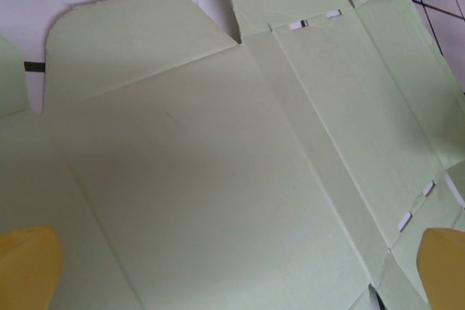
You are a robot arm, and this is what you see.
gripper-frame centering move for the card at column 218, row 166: left 0.009 meters; down 0.024 meters
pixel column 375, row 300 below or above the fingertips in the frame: below
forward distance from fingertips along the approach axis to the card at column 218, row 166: 0.070 meters
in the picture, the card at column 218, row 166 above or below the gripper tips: above
